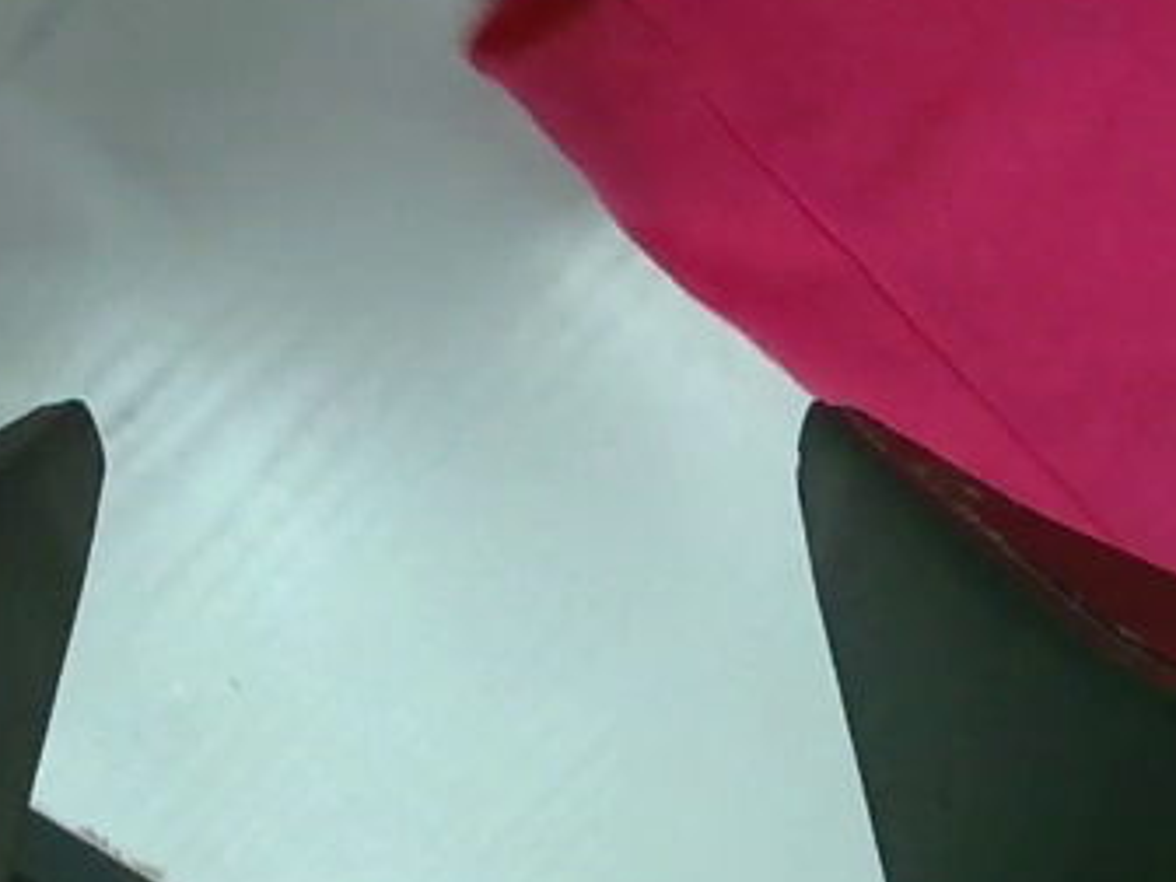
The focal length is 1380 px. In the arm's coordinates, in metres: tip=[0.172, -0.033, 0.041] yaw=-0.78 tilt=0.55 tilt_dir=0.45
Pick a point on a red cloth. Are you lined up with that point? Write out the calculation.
Red cloth: at (1058, 26)
Where the gripper would land: (378, 322)
Offset right in the image ≈ 0.093 m
Offset up in the image ≈ 0.037 m
Image right, in the arm's axes = (cos(yaw), sin(yaw)) = (cos(-0.78), sin(-0.78)) = (0.711, -0.703)
Image up, in the arm's axes = (-sin(yaw), cos(yaw)) = (0.703, 0.711)
Move = offset right × image right + offset up × image up = 0.093 × (0.711, -0.703) + 0.037 × (0.703, 0.711) = (0.092, -0.039) m
Goal = tip + move = (0.172, -0.033) + (0.092, -0.039) = (0.264, -0.072) m
Distance to move = √(0.092² + (-0.039)²) = 0.100 m
Lined up (within 0.02 m)? 0.100 ≥ 0.02, so no
